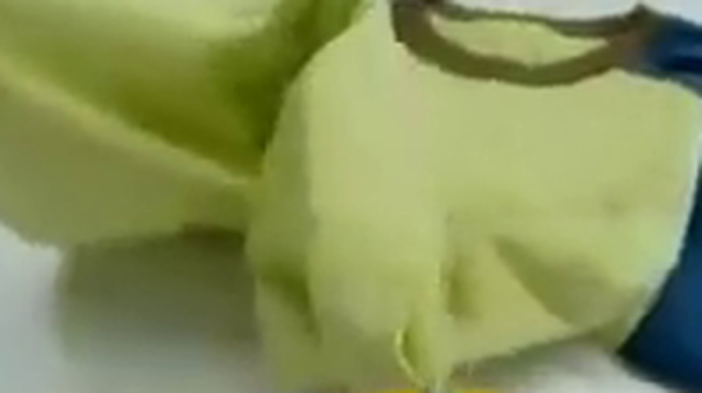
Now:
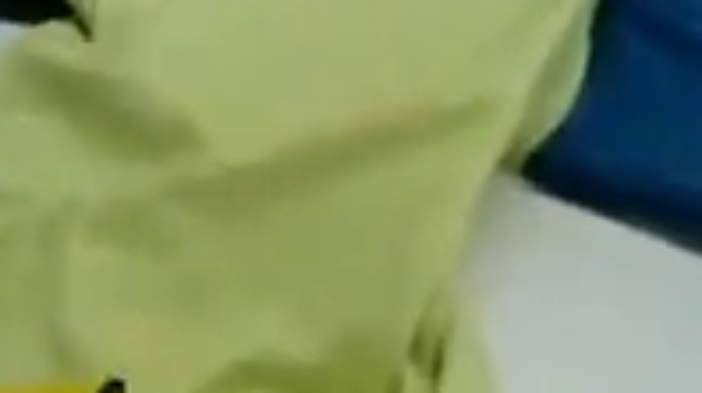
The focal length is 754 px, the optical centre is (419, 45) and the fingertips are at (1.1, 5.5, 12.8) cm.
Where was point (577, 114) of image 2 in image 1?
[674, 287]
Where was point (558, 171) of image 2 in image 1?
[656, 350]
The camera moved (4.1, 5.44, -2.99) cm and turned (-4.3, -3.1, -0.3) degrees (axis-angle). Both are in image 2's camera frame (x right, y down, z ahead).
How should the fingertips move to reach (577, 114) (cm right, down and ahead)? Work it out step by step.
Same point in image 1: (674, 287)
Lens distortion: too large to triangulate
Estimated depth ~ 26.6 cm
Right of the camera = (x - centre x) * depth / focal length = (577 - 419) * 26.6 / 754 = 5.6 cm
Down from the camera = (y - centre y) * depth / focal length = (114 - 45) * 26.6 / 754 = 2.4 cm
From the fingertips = (right, down, depth) - fingertips = (5.6, 2.4, 26.6) - (1.1, 5.5, 12.8) = (4.5, -3.1, 13.8) cm
If I closed now, would that point be between the fingertips? no
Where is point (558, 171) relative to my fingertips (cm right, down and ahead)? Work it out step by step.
Same point in image 1: (656, 350)
Lens distortion: too large to triangulate
Estimated depth ~ 24.7 cm
Right of the camera ~ 4.7 cm
Down from the camera ~ 4.2 cm
From the fingertips = (right, down, depth) - fingertips = (4.7, 4.2, 24.7) - (1.1, 5.5, 12.8) = (3.6, -1.3, 11.9) cm
If I closed now, would that point be between the fingertips? no
